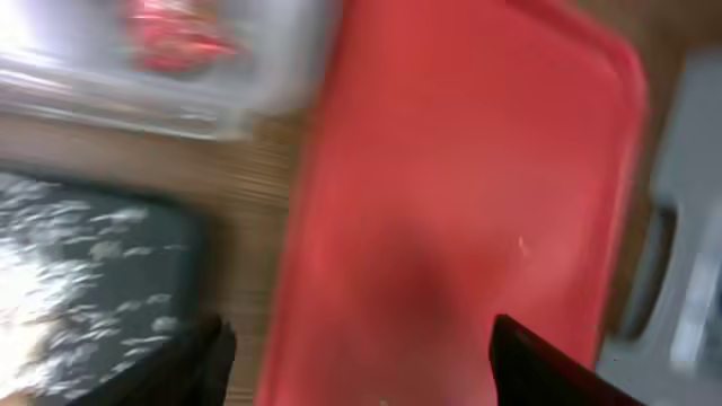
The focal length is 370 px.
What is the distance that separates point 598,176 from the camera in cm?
34.1

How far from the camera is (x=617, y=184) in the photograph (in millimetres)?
339

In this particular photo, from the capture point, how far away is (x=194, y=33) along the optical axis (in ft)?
0.656

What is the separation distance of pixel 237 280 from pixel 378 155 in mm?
122

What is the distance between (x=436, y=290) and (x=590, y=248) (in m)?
0.172

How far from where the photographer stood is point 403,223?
263 mm

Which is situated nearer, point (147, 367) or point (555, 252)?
point (147, 367)

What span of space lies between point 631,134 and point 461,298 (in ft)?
0.761

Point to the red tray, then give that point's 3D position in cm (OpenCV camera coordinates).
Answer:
[452, 193], at (6.9, -0.8, 27.8)

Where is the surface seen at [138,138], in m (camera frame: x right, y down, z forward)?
(-0.122, -0.036, 0.198)

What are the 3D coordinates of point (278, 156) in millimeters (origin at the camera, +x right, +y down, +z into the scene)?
(-52, -30, 229)

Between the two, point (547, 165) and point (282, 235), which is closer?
point (282, 235)

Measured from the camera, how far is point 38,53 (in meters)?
0.177

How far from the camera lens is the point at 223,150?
21.6cm

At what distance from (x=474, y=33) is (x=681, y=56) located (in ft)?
0.889

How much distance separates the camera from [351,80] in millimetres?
241

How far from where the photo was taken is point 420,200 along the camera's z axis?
267 millimetres

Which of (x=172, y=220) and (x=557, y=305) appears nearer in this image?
(x=172, y=220)
